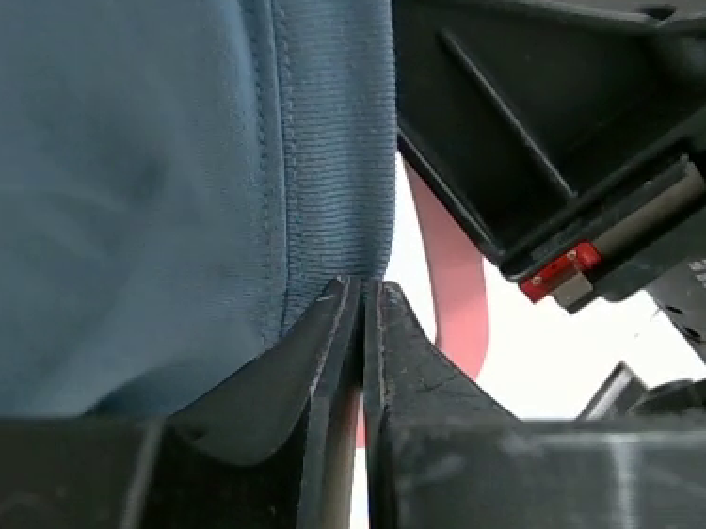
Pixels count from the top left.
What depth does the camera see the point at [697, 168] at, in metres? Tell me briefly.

It's about 0.17m away.

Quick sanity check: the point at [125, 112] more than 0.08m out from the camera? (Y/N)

Y

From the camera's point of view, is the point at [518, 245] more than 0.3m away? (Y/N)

N

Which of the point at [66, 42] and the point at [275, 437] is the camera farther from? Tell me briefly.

My answer is the point at [66, 42].

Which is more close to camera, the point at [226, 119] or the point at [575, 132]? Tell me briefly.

Looks like the point at [226, 119].

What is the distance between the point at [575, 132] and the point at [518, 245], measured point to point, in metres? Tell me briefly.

Around 0.03m.

